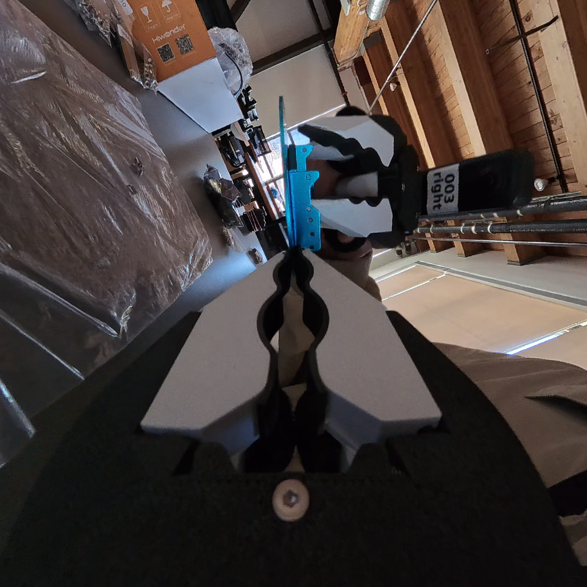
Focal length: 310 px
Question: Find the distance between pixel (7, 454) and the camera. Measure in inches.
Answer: 3.1 in

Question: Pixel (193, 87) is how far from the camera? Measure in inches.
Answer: 16.8 in

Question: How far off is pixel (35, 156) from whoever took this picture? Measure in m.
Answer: 0.138 m

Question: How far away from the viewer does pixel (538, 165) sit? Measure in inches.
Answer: 125.6 in

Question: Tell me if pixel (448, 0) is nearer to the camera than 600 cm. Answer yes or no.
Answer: yes

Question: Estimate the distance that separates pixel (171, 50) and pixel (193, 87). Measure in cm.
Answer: 6.5 cm

